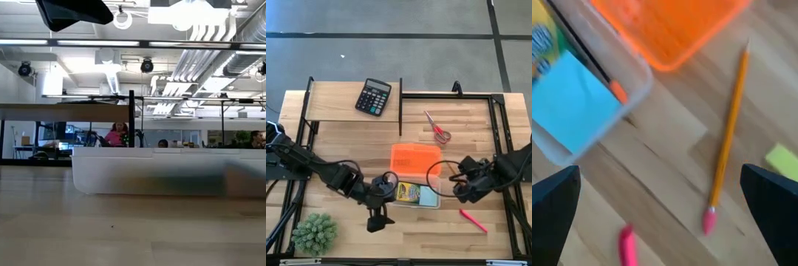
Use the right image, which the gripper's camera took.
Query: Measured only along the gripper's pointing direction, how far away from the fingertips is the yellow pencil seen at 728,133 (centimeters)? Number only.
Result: 13.1
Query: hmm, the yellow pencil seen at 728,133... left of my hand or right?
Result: right
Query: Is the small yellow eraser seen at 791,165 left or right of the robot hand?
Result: right
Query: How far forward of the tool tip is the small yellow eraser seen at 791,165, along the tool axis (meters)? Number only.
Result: 0.116
